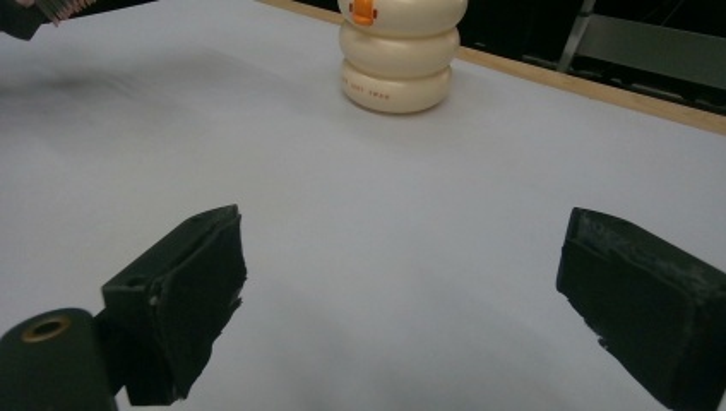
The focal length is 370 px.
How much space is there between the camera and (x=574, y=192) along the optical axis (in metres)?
0.251

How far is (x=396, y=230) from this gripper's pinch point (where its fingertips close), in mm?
110

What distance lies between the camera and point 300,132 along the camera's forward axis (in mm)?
299

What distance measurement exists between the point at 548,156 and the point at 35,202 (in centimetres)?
35.2

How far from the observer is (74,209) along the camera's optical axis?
0.228 meters

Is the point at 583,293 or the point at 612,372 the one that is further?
the point at 612,372

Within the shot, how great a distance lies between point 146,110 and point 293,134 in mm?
136

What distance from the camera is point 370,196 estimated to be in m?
0.244

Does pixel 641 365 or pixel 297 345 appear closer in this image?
pixel 641 365

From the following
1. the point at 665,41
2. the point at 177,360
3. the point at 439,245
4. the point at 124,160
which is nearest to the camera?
the point at 177,360

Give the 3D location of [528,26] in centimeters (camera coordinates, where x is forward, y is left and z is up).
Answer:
(153.2, -68.8, 73.9)

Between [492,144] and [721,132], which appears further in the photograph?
[721,132]

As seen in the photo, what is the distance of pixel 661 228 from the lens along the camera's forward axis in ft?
0.744

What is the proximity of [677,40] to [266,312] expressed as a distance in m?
1.695

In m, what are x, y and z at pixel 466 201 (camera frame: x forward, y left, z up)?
(0.242, -0.068, 0.002)

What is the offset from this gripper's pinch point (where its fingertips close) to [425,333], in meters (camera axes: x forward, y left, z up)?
(0.061, -0.021, -0.053)

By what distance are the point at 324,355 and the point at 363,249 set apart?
6.4cm

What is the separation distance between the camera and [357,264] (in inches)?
7.97

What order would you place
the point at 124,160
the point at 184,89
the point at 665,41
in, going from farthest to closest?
1. the point at 665,41
2. the point at 184,89
3. the point at 124,160

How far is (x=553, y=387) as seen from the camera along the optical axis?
6.15 inches

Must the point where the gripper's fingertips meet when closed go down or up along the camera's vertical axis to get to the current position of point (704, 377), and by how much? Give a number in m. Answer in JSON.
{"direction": "down", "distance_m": 0.022}

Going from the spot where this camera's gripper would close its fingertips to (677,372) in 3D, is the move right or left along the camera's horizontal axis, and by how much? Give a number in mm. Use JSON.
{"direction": "right", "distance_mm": 44}

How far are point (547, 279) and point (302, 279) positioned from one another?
12.9 cm

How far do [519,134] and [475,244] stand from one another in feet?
0.448

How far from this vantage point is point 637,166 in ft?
0.899

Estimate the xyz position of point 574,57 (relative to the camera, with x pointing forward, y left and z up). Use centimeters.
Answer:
(150.2, -86.2, 59.9)

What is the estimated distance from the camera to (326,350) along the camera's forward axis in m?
0.167
